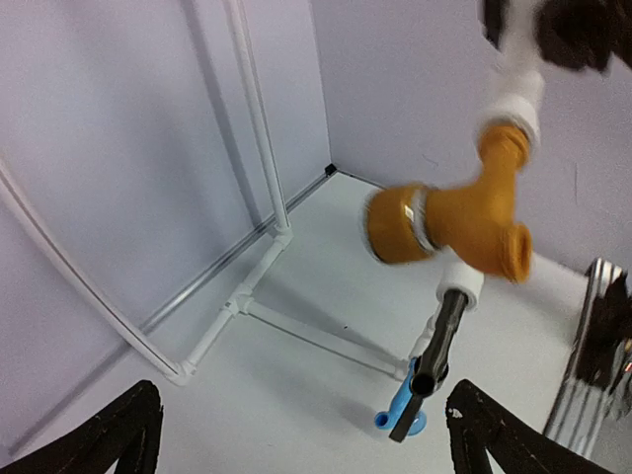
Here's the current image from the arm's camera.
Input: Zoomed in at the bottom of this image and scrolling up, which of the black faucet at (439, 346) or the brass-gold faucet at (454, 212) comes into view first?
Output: The black faucet.
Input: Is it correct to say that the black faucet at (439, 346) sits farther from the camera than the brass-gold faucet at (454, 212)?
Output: Yes.
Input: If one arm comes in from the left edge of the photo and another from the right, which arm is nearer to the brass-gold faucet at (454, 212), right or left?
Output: Right.
